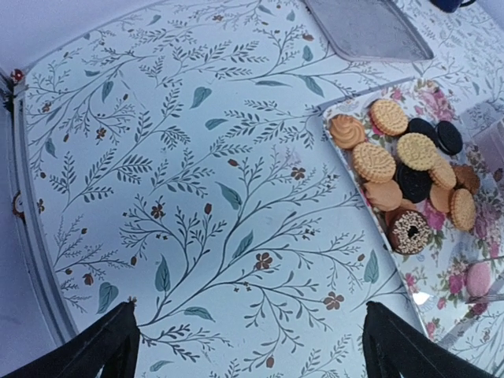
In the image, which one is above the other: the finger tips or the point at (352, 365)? The finger tips.
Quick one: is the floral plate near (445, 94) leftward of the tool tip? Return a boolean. False
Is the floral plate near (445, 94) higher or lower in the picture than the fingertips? Higher.
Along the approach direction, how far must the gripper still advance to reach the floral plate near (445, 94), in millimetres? Approximately 281 mm.
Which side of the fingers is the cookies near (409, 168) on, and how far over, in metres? Right 0.168 m.
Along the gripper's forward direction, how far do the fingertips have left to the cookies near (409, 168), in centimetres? Approximately 17.1 cm.
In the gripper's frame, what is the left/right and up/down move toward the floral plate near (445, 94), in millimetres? Right 293 mm / up 74 mm.
